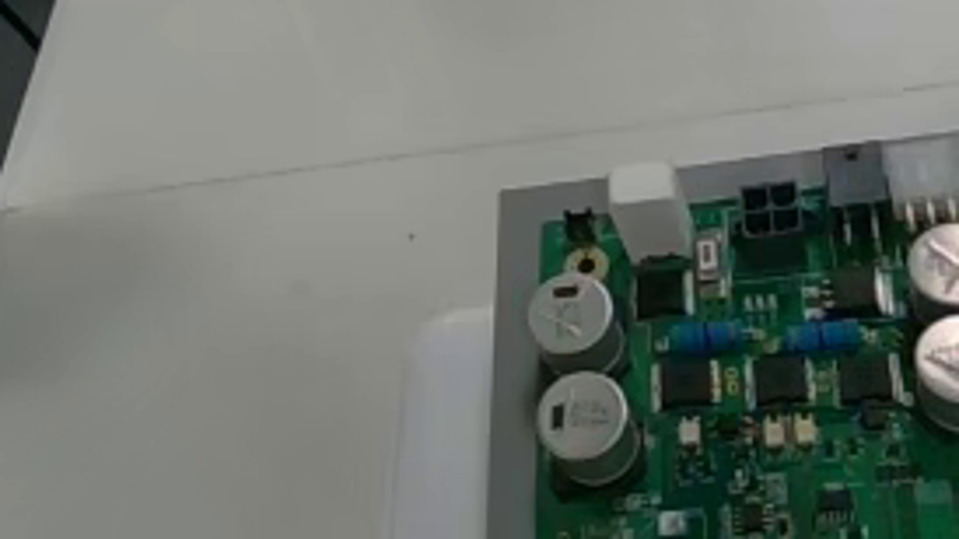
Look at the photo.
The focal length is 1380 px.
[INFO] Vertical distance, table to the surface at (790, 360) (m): 0.141
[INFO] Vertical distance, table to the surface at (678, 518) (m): 0.138
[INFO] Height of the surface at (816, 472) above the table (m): 0.139
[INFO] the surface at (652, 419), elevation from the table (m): 0.140
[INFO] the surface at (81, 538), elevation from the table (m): 0.000
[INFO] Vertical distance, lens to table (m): 0.391
